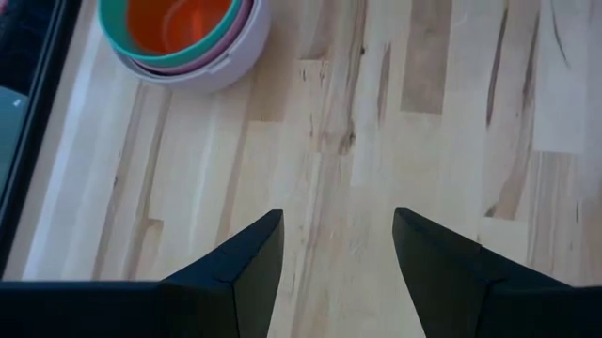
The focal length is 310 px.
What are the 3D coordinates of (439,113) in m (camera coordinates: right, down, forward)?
(0.147, -0.065, 0.328)

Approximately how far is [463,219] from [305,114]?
204mm

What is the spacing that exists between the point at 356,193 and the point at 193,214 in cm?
19.6

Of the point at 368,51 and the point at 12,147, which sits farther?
the point at 12,147

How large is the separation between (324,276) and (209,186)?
0.563 feet

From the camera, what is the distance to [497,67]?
32.5 cm

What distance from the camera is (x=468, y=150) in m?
0.316

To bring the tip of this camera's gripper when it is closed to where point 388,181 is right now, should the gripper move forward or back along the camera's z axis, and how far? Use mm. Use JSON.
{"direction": "forward", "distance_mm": 217}

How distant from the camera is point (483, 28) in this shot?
33.5 cm

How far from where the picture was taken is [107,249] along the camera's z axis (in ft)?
1.266

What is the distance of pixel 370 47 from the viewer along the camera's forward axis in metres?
0.356

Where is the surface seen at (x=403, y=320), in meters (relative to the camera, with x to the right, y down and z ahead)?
(0.100, 0.148, 0.302)

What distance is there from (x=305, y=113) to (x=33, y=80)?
40.9 centimetres

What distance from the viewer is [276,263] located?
0.292ft

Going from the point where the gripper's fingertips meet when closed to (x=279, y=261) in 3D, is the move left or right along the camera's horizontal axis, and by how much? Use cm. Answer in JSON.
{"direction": "left", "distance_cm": 1.8}

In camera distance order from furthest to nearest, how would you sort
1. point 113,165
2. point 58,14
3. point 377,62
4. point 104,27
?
1. point 58,14
2. point 113,165
3. point 377,62
4. point 104,27

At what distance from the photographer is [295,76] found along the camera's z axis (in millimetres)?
369

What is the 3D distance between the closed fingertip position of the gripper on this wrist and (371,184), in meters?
0.230

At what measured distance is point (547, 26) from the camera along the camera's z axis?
0.322m

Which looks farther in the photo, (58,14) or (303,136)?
(58,14)

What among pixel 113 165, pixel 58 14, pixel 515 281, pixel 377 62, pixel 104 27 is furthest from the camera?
pixel 58 14

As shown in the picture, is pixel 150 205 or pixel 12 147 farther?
pixel 12 147

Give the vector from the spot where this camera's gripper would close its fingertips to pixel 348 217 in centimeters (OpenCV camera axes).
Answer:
(3.8, 2.9, 22.0)

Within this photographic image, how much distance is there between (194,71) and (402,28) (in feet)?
0.782

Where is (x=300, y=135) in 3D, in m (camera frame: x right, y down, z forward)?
(-0.004, -0.043, 0.355)

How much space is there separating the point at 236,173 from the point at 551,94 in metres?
0.349

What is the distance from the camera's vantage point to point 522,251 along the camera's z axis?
0.291 meters
